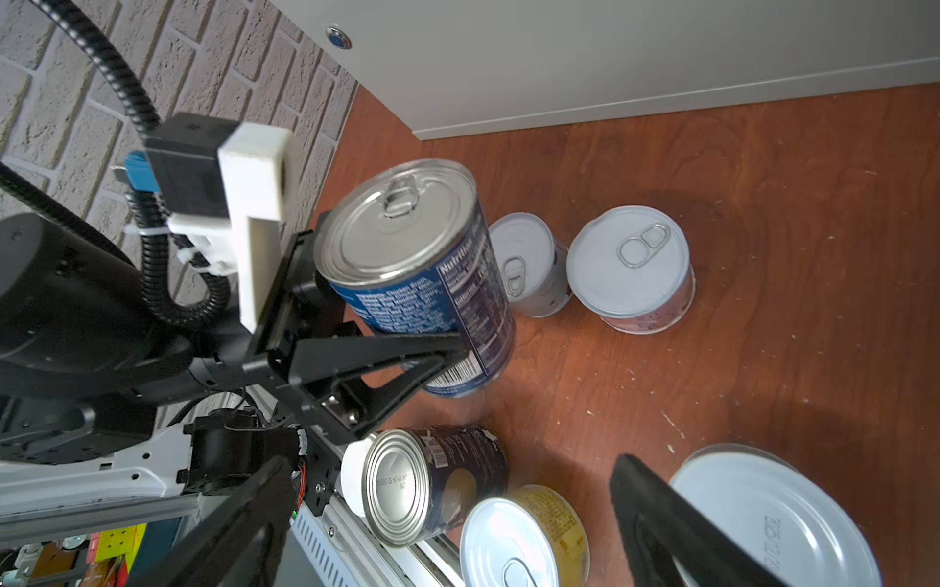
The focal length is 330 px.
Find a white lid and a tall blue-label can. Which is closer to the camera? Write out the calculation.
White lid: at (520, 235), depth ≈ 28.1 cm
Tall blue-label can: at (403, 249), depth ≈ 14.7 cm
Compare the depths: 14.7 < 28.1
Closer to the camera: tall blue-label can
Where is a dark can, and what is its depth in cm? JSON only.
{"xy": [432, 469], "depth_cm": 22.9}
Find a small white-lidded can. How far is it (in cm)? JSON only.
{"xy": [631, 278], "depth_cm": 21.9}
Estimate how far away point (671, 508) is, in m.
0.071
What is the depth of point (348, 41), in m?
0.351
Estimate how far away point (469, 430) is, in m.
0.294
